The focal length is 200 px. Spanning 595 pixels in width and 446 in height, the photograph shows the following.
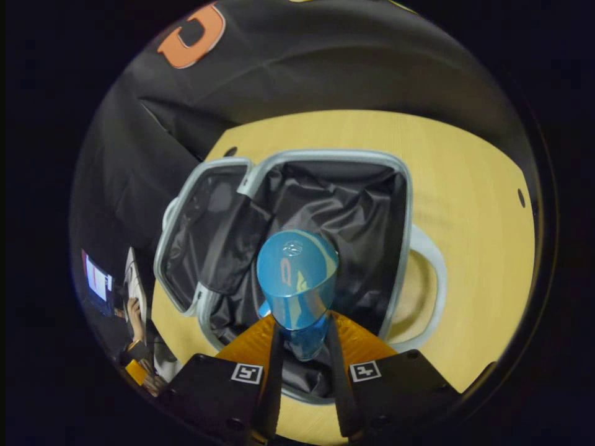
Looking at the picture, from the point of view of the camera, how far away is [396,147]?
29.6 centimetres

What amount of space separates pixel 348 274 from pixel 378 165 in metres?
0.158

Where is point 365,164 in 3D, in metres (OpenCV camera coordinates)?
(0.085, -0.085, 0.228)

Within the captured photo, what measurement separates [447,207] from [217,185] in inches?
16.70

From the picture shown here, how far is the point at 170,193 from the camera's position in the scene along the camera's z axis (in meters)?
0.706

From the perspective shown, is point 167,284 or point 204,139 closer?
point 167,284

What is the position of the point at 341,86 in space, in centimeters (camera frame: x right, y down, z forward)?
(9.6, -36.0, 33.7)

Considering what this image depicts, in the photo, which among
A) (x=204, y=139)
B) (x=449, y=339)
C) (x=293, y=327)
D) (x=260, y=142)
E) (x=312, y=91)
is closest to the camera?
(x=293, y=327)

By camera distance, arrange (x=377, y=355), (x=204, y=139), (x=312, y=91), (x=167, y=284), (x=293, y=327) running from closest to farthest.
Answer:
(x=377, y=355) → (x=293, y=327) → (x=167, y=284) → (x=312, y=91) → (x=204, y=139)

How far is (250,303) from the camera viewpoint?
0.251 m

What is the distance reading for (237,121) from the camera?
46.8 cm

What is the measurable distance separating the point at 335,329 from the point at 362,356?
0.034 meters

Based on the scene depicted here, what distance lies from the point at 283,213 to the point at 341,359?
0.244 m

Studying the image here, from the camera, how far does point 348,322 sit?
113mm

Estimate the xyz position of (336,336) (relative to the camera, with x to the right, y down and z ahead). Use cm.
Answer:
(2.3, 7.6, 9.6)

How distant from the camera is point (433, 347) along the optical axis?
0.155 metres

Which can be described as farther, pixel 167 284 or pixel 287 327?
pixel 167 284

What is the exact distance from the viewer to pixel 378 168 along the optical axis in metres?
0.223

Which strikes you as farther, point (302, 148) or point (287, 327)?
point (302, 148)

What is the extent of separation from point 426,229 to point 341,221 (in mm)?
122

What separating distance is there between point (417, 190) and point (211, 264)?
1.055 ft

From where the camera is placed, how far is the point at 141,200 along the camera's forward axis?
2.043ft

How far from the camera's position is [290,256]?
78mm
